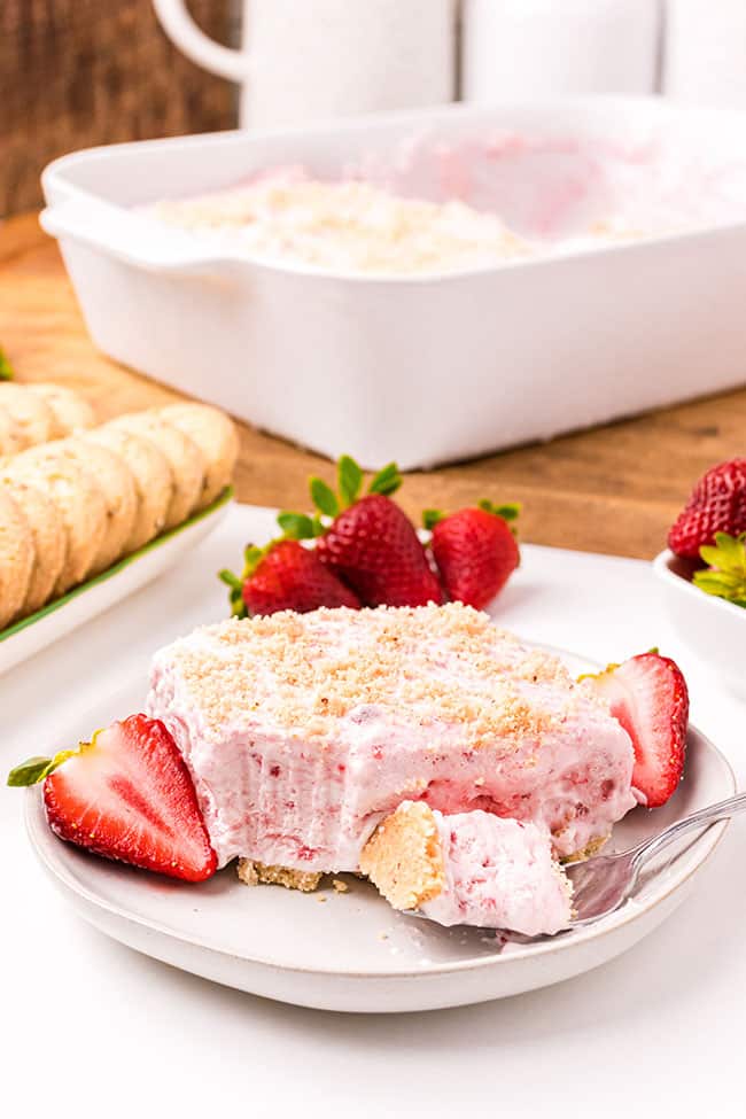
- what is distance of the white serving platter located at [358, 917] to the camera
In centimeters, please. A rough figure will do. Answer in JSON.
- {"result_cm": 48}
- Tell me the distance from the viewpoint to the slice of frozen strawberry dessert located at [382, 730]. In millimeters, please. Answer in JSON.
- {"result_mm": 478}
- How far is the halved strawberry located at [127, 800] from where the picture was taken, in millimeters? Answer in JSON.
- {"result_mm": 481}
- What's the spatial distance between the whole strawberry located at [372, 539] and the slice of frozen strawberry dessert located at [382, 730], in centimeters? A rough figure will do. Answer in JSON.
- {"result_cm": 15}
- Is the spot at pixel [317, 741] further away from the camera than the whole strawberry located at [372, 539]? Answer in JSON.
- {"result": false}
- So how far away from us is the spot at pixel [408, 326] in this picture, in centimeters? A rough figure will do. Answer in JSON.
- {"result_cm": 70}
